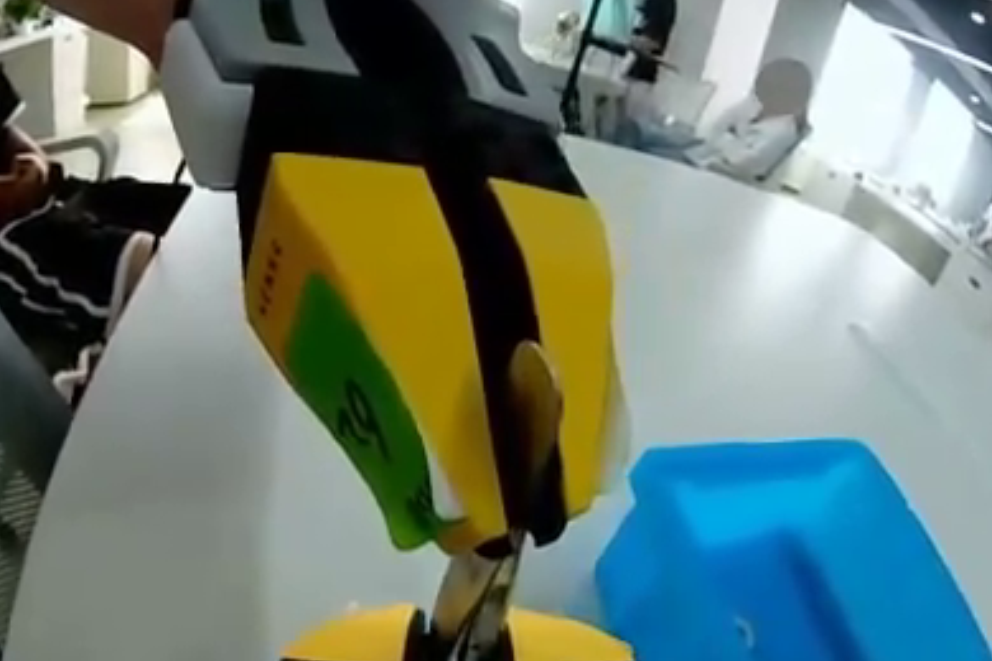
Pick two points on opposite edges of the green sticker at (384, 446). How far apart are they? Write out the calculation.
True size ≈ 3.1 cm
Opposite edges: (297, 310), (437, 528)
Apparent size = √((437 - 297)² + (528 - 310)²) = 259 px
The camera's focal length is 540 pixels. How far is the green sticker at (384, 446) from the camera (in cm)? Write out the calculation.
Distance from the camera = focal length · true size / apparent size = 540 · 3.1 / 259 = 6.5 cm
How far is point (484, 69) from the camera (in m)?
0.09
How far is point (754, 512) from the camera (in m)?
0.17
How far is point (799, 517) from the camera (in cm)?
18.3
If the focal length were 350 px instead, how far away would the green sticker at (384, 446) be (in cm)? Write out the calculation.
Distance from the camera = focal length · true size / apparent size = 350 · 3.1 / 259 = 4.2 cm
